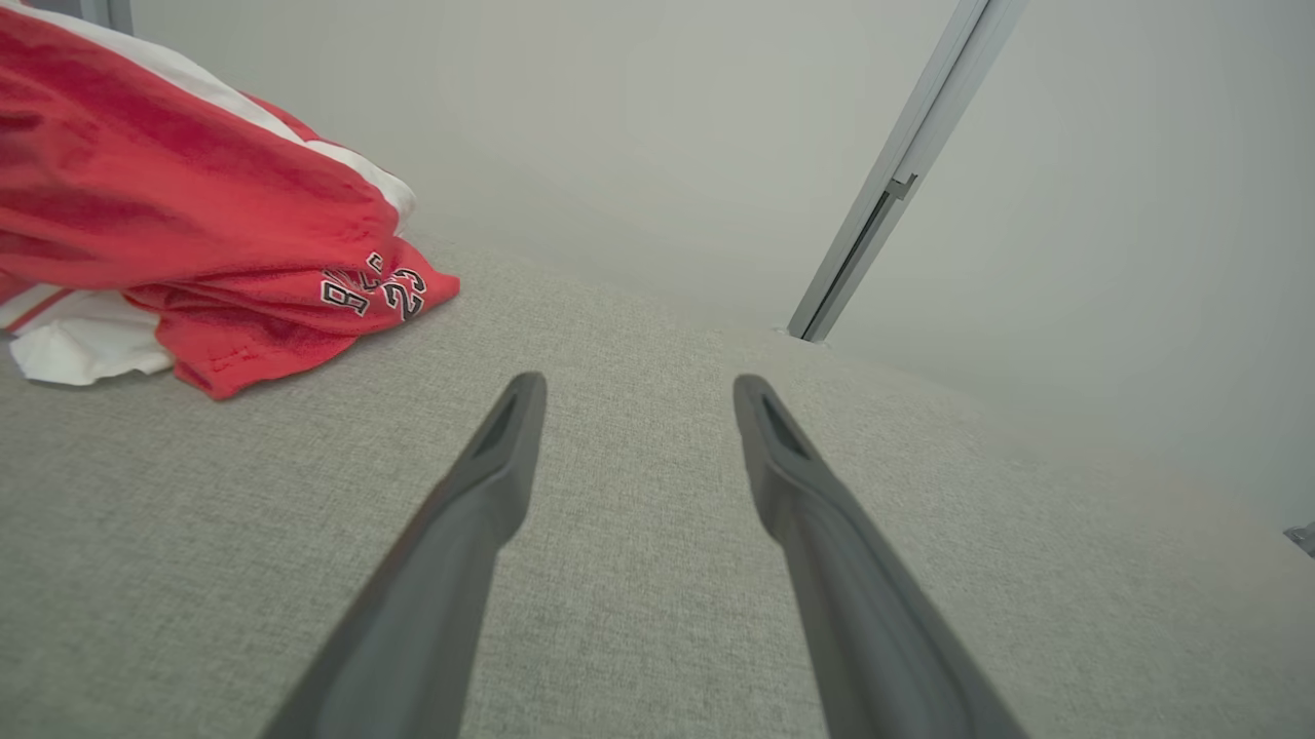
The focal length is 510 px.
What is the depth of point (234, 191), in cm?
21.5
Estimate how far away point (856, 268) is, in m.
0.731
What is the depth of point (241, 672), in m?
0.140
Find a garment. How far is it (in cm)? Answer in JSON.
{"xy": [185, 203], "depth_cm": 19.6}
